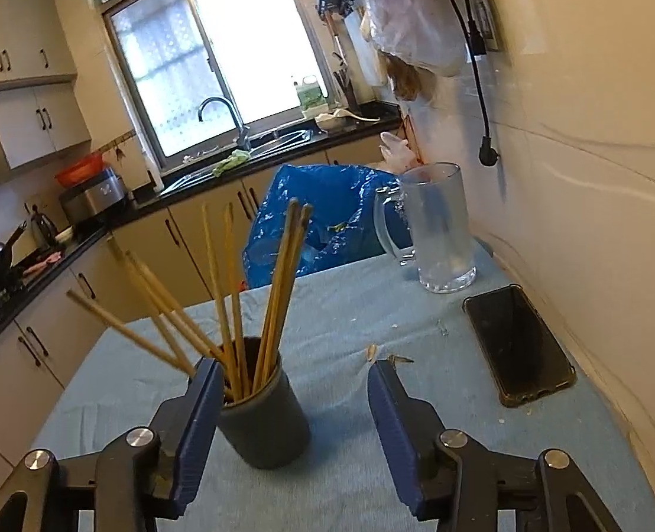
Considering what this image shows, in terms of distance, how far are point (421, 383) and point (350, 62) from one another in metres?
1.684

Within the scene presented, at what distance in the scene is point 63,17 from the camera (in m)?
1.396

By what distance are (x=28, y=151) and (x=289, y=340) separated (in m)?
1.742

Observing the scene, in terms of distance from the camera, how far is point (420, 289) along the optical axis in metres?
0.473

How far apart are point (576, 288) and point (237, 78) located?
6.386 feet

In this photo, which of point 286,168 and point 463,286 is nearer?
point 463,286

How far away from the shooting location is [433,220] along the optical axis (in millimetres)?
414

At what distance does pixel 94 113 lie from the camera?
67.83 inches

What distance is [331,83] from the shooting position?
1.781m

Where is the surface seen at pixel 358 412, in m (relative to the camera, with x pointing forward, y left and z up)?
(0.327, -0.032, -0.139)

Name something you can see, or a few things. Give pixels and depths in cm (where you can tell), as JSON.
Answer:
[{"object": "clear glass mug", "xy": [437, 231]}, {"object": "black phone", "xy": [517, 343], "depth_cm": 32.5}, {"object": "blue plastic bag", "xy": [319, 219]}]

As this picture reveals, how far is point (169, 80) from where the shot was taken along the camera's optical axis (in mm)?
1821

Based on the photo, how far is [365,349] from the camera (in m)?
0.401

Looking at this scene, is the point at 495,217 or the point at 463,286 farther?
the point at 495,217

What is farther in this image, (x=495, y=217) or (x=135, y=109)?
(x=135, y=109)

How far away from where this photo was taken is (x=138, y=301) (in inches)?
64.12

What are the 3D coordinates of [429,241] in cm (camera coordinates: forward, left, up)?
(43.2, -12.5, 3.0)

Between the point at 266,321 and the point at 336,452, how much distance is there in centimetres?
14.0
